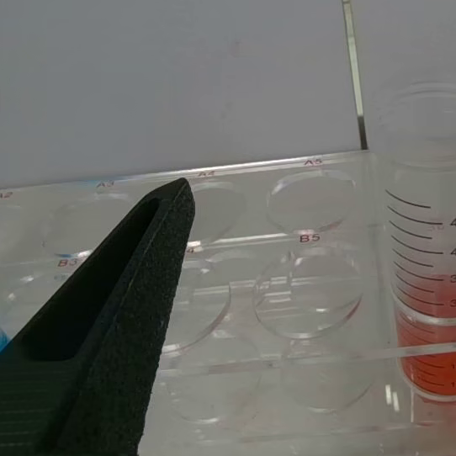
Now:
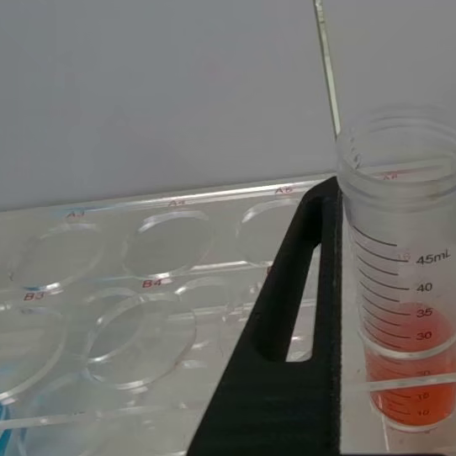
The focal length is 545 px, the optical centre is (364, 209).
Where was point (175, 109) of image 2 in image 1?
[203, 79]
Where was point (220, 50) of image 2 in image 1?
[249, 17]
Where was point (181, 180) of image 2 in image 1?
[208, 151]
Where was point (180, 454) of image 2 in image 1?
[211, 423]
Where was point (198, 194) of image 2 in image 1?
[226, 166]
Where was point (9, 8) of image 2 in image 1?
out of view
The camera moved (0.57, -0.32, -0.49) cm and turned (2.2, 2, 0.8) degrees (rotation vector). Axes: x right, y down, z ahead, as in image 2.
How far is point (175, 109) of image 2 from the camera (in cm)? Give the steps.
Same point in image 1: (203, 79)
Lens distortion: small
Corrected for the turn = (203, 79) rotated by (-2.2, -2, -0.8) degrees = (182, 102)
Disparity in x = 182 - 175 = 7 px, too small to triangulate
Depth by eye ≈ 28.3 cm
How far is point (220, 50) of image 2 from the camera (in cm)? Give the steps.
Same point in image 1: (249, 17)
Lens distortion: small
Corrected for the turn = (249, 17) rotated by (-2.2, -2, -0.8) degrees = (228, 41)
Disparity in y = 41 - 50 = -9 px, too small to triangulate
Depth by eye ≈ 26.3 cm
